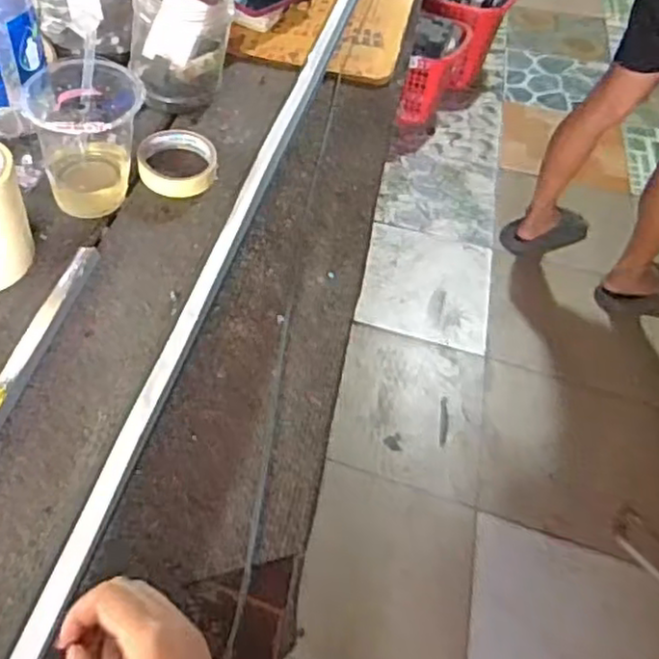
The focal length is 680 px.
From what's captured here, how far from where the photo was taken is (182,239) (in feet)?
2.256

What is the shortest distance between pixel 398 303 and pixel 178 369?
1723 mm

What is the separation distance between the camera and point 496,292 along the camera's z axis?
2.327 meters

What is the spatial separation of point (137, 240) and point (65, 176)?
109 millimetres

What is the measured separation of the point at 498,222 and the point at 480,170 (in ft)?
1.181

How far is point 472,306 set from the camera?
2.262m

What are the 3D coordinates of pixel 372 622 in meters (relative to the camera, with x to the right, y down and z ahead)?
(0.060, 0.582, 1.663)

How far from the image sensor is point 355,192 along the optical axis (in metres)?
0.771

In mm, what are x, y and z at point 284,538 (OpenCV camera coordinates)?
(-39, 140, 539)

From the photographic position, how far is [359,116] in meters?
0.857

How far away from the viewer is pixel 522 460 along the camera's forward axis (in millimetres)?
1935

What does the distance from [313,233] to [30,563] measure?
0.400 m

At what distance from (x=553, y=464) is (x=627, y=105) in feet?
3.188

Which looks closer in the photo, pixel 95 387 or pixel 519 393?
pixel 95 387

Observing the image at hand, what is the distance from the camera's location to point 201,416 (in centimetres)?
58.4

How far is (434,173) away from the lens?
2.747 meters

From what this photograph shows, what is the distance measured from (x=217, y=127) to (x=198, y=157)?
0.072 m

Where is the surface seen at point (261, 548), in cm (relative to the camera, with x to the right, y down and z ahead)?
(-5.5, 14.7, 53.2)

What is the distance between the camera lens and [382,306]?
2.239 metres
